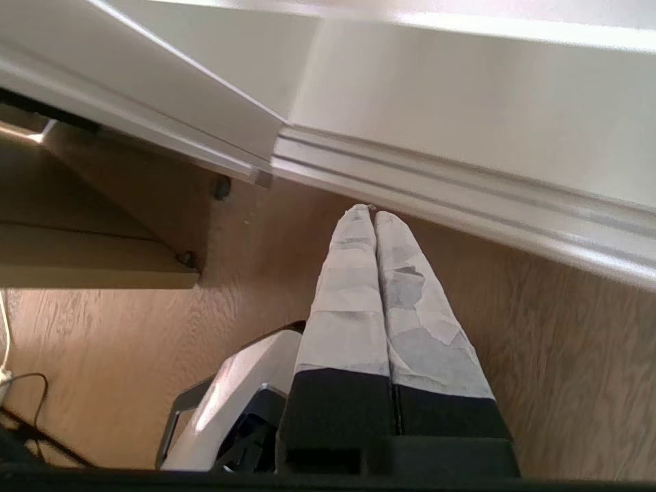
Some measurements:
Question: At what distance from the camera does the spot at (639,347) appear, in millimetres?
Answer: 702 mm

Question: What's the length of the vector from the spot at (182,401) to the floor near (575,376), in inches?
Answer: 27.1 in

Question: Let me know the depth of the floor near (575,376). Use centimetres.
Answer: 74.0 cm

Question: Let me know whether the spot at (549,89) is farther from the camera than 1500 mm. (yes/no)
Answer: no

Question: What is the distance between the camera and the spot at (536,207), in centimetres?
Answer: 71.0 cm

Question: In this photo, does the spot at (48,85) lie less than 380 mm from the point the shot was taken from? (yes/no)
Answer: no

